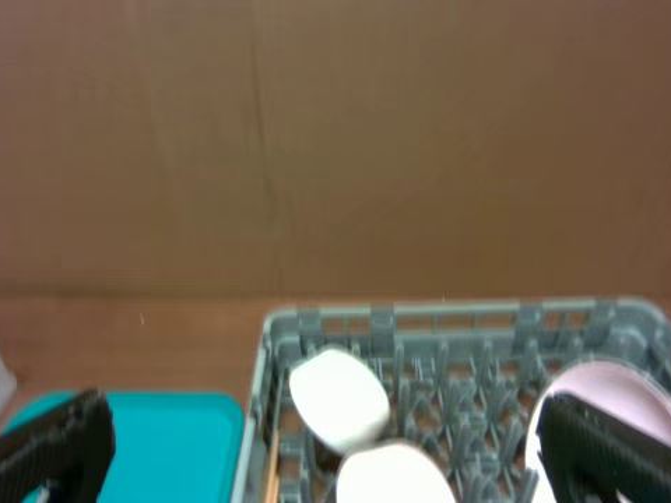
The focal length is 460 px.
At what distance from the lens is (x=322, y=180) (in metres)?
0.658

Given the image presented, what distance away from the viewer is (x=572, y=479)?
85 mm

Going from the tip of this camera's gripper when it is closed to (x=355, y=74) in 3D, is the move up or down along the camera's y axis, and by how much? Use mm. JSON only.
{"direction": "up", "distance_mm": 259}

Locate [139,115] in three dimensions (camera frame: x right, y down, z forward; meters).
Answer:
(-0.271, -0.188, 0.618)

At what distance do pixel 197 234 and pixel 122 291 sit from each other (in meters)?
0.203

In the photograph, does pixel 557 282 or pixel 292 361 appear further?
pixel 557 282

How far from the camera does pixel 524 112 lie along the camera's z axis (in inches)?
23.17

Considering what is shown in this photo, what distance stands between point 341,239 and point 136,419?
1.248 ft

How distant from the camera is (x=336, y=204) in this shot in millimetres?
678

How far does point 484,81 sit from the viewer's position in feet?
1.871

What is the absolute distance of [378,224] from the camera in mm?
692

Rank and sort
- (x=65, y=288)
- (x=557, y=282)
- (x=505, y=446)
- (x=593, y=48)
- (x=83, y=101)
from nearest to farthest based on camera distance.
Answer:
(x=505, y=446) → (x=593, y=48) → (x=83, y=101) → (x=557, y=282) → (x=65, y=288)

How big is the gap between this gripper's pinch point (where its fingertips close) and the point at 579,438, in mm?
48

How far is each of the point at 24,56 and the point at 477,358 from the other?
0.721 m

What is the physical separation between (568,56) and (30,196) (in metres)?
0.794

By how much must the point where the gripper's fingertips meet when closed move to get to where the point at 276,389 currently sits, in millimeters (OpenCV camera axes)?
(-73, 140, 478)

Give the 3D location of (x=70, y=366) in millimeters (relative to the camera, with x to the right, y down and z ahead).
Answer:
(-396, 172, 665)

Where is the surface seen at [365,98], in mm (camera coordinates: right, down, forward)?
(39, -199, 589)

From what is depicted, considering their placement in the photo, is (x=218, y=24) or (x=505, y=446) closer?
(x=505, y=446)

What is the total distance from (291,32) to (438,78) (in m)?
0.191

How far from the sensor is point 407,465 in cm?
40.9

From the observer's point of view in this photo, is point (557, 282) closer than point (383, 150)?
No

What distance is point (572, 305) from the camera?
57.3 centimetres

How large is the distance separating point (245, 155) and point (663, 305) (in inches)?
26.59

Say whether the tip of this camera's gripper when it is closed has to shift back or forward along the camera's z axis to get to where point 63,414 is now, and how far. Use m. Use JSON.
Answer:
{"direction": "back", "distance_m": 0.017}

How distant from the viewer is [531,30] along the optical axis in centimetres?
53.5

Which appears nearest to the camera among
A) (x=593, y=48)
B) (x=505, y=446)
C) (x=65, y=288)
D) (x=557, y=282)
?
(x=505, y=446)
